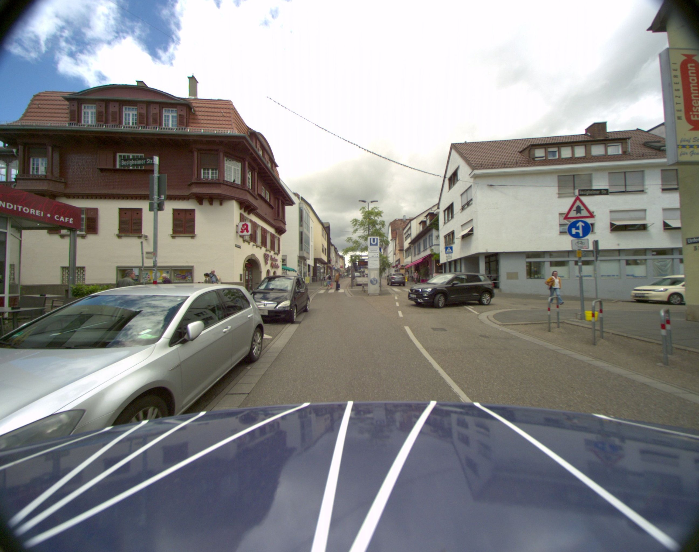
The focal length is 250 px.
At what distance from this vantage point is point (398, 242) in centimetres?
5911

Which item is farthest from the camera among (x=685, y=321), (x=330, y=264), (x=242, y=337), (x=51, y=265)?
(x=330, y=264)

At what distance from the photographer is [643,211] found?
16.9 metres

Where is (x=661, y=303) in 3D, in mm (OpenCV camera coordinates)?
(17123, 1337, 13545)

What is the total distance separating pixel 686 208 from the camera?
669 centimetres

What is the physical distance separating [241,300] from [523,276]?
19689 mm

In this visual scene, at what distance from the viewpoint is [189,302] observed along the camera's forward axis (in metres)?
3.17

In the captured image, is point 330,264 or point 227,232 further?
point 330,264

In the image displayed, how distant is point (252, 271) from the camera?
18266 mm

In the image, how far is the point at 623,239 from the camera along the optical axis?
666 inches

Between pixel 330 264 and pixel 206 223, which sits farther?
pixel 330 264

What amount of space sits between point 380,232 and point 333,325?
13.2 m

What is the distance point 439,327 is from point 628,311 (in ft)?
34.1

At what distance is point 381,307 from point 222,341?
943 centimetres

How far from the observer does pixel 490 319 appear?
893 centimetres

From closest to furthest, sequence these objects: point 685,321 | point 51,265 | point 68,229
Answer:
point 685,321
point 68,229
point 51,265

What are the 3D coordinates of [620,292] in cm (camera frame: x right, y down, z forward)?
(1878, 94, 1713)

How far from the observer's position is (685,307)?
668 cm

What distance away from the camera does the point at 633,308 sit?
12.3 m

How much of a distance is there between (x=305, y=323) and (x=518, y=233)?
670 inches

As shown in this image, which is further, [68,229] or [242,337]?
[68,229]

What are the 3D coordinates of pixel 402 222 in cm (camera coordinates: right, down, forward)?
(1449, -1579, 6925)

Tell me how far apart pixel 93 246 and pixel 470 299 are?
2037 cm
